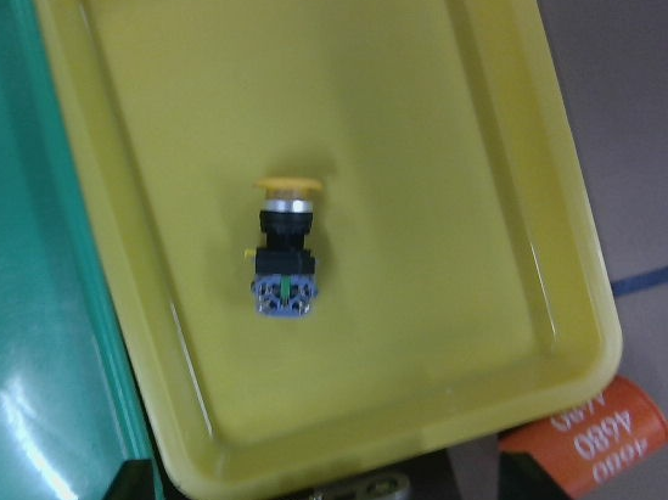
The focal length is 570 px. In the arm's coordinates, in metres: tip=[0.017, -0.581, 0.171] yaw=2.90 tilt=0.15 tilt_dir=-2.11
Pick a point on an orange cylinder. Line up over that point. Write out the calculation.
Orange cylinder: at (593, 440)
Where the gripper would land: (289, 373)
Error right in the image ≈ 0.162 m
Error up in the image ≈ -0.036 m
Image right, in the arm's axes = (cos(yaw), sin(yaw)) = (cos(2.90), sin(2.90)) = (-0.971, 0.239)
Image up, in the arm's axes = (-sin(yaw), cos(yaw)) = (-0.239, -0.971)
Move = error right * image right + error up * image up = 0.162 * (-0.971, 0.239) + (-0.036) * (-0.239, -0.971) = (-0.149, 0.074) m
New position = tip + move = (0.017, -0.581) + (-0.149, 0.074) = (-0.132, -0.507) m
Distance to move = sqrt((-0.149)^2 + 0.074^2) = 0.166 m
Lined up before moving (within 0.02 m)? 0.166 >= 0.02, so no
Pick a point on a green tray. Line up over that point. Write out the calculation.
Green tray: at (17, 419)
Where the gripper would land: (289, 373)
Error right in the image ≈ -0.157 m
Error up in the image ≈ -0.022 m
Image right, in the arm's axes = (cos(yaw), sin(yaw)) = (cos(2.90), sin(2.90)) = (-0.971, 0.239)
Image up, in the arm's axes = (-sin(yaw), cos(yaw)) = (-0.239, -0.971)
Move = error right * image right + error up * image up = -0.157 * (-0.971, 0.239) + (-0.022) * (-0.239, -0.971) = (0.158, -0.016) m
New position = tip + move = (0.017, -0.581) + (0.158, -0.016) = (0.175, -0.597) m
Distance to move = sqrt(0.158^2 + (-0.016)^2) = 0.159 m
Lined up before moving (within 0.02 m)? 0.159 >= 0.02, so no
